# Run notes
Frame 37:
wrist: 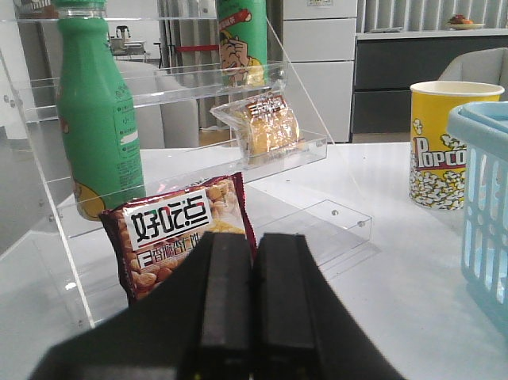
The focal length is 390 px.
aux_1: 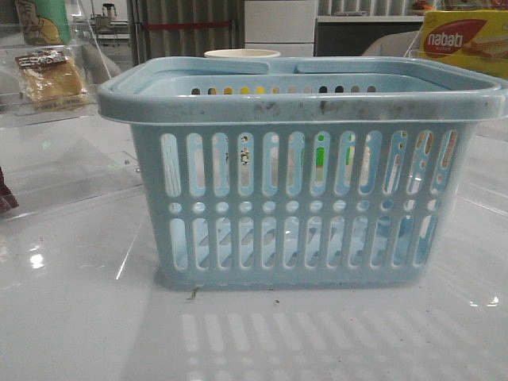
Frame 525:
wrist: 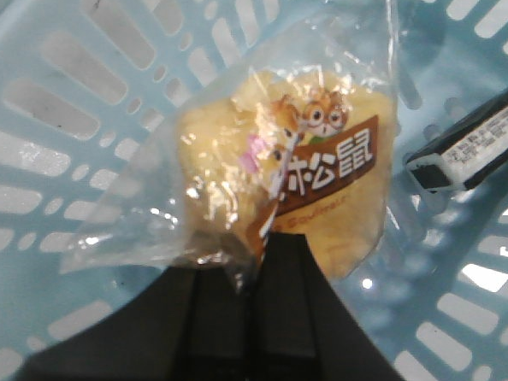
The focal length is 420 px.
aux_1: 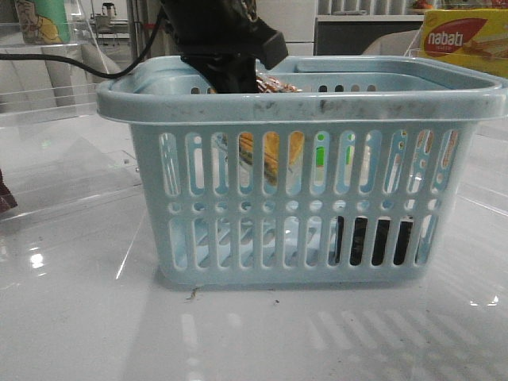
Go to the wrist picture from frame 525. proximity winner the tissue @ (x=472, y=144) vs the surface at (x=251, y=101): The surface at (x=251, y=101)
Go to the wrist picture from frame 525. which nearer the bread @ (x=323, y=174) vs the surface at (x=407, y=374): The bread @ (x=323, y=174)
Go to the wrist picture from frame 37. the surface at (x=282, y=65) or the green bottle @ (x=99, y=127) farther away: The surface at (x=282, y=65)
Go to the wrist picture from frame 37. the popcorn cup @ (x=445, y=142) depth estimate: 0.55 m
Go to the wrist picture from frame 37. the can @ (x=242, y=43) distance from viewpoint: 0.51 m
